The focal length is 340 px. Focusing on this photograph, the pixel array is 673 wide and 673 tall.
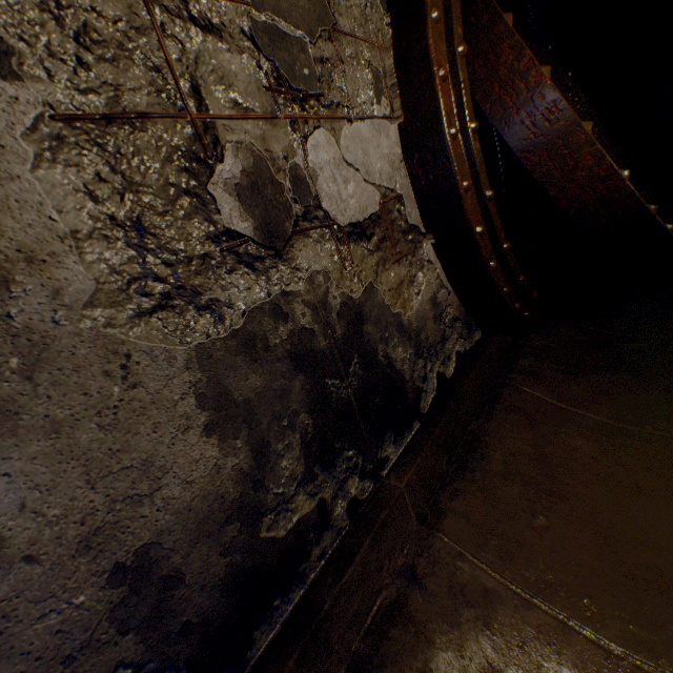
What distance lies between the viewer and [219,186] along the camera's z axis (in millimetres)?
980

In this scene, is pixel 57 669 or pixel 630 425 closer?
pixel 57 669

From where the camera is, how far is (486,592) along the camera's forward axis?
50.6 inches

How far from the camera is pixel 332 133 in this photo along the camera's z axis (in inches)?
53.7

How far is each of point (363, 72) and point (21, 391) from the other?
1736 millimetres

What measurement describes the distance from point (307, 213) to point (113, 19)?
682 millimetres

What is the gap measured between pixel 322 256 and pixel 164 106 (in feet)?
2.11

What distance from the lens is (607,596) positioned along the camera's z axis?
1.27 m

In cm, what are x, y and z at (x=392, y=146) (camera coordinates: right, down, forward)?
(29, -96, 171)

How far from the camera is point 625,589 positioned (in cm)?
129

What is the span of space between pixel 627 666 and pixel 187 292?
182 cm

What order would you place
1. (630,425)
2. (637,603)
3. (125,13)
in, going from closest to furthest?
1. (125,13)
2. (637,603)
3. (630,425)

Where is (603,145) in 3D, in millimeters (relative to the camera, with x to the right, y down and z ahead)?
(2160, -1546, 2727)

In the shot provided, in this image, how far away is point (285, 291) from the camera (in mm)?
1152

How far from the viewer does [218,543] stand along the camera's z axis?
934 millimetres

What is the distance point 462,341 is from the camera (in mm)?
2268

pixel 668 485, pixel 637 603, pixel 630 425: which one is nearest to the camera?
pixel 637 603

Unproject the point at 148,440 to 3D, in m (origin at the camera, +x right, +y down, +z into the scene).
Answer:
(-0.46, 0.25, 0.82)

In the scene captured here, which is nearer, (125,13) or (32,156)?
(32,156)

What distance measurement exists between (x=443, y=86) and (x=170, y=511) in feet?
6.65

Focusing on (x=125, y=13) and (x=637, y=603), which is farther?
(x=637, y=603)

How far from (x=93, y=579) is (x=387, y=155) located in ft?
6.15

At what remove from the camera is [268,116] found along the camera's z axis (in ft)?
3.68
